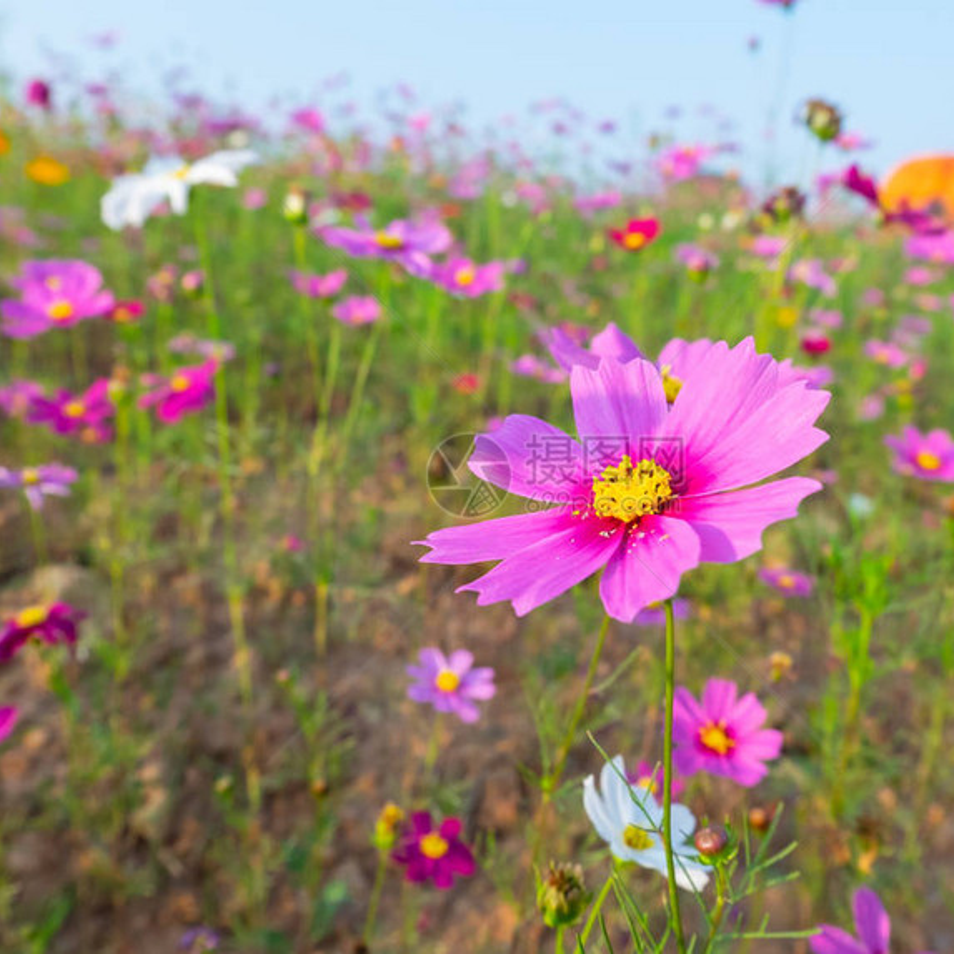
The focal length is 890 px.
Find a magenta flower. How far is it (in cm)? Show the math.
Position in the image: (641, 478)
Endpoints: (425, 561), (828, 395)
Size in pixels = √((828 − 425)² + (561 − 395)²) = 436 px
Physical size ≈ 8.9 cm
Depth = focal length × physical size / size in pixels = 890 × 8.9 / 436 = 18.2 cm
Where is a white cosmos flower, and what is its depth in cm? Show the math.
Position in the image: (168, 185)
Endpoints: (100, 210), (257, 154)
Size in pixels = √((257 − 100)² + (210 − 154)²) = 167 px
Physical size ≈ 7.2 cm
Depth = focal length × physical size / size in pixels = 890 × 7.2 / 167 = 38.4 cm
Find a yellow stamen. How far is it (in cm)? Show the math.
Position in the image: (631, 490)
Endpoints: (595, 498), (670, 481)
Size in pixels = √((670 − 595)² + (498 − 481)²) = 77 px
Physical size ≈ 1.6 cm
Depth = focal length × physical size / size in pixels = 890 × 1.6 / 77 = 18.5 cm
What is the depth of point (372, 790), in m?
0.401
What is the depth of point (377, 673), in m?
0.455
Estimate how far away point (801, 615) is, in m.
0.522
